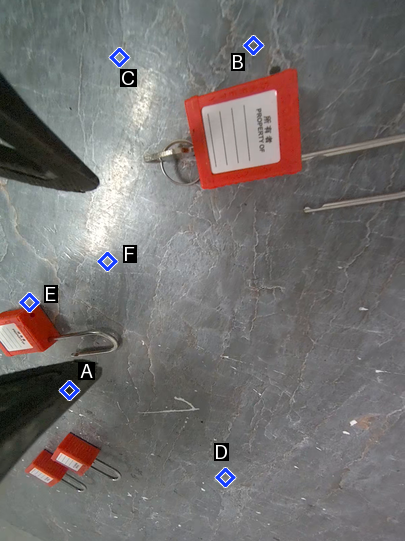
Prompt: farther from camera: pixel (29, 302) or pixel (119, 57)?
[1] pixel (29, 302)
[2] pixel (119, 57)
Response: 1

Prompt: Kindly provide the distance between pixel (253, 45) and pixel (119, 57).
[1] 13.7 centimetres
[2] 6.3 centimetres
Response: 2

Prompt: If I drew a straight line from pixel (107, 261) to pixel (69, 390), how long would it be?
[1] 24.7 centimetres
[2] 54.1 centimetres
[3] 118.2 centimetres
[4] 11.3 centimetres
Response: 4

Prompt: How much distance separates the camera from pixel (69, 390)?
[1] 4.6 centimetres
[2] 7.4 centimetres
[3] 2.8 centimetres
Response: 2

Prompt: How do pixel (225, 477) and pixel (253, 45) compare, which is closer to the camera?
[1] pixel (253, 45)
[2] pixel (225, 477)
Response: 1

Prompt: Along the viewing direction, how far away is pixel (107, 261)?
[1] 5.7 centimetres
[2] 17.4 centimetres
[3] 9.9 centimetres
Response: 2

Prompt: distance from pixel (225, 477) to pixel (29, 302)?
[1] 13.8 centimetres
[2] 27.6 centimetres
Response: 2

